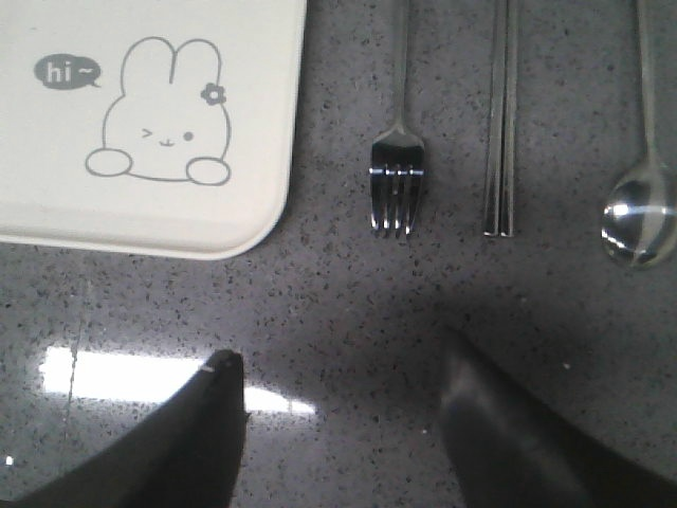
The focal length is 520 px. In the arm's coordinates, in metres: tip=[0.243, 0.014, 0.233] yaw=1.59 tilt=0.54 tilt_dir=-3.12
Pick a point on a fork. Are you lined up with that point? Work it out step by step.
Fork: at (396, 171)
Going straight down, the gripper lands at: (348, 360)
Gap right in the picture ≈ 0.024 m
Gap up in the picture ≈ 0.085 m
Picture right, in the arm's axes = (cos(yaw), sin(yaw)) = (cos(1.59), sin(1.59)) = (-0.019, 1.000)
Picture up, in the arm's axes = (-sin(yaw), cos(yaw)) = (-1.000, -0.019)
Move = gap right · picture right + gap up · picture up = 0.024 · (-0.019, 1.000) + 0.085 · (-1.000, -0.019) = (-0.085, 0.022) m
New position = tip + move = (0.243, 0.014) + (-0.085, 0.022) = (0.158, 0.036) m
Length of the move = √((-0.085)² + 0.022²) = 0.088 m
Lined up (within 0.02 m)? 0.088 ≥ 0.02, so no
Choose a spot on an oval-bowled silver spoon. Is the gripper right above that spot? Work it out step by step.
Oval-bowled silver spoon: at (640, 212)
Going straight down, the gripper lands at: (348, 360)
Gap right in the picture ≈ 0.135 m
Gap up in the picture ≈ 0.064 m
Picture right, in the arm's axes = (cos(yaw), sin(yaw)) = (cos(1.59), sin(1.59)) = (-0.019, 1.000)
Picture up, in the arm's axes = (-sin(yaw), cos(yaw)) = (-1.000, -0.019)
Move = gap right · picture right + gap up · picture up = 0.135 · (-0.019, 1.000) + 0.064 · (-1.000, -0.019) = (-0.067, 0.134) m
New position = tip + move = (0.243, 0.014) + (-0.067, 0.134) = (0.176, 0.148) m
Length of the move = √((-0.067)² + 0.134²) = 0.150 m
Lined up (within 0.02 m)? 0.150 ≥ 0.02, so no
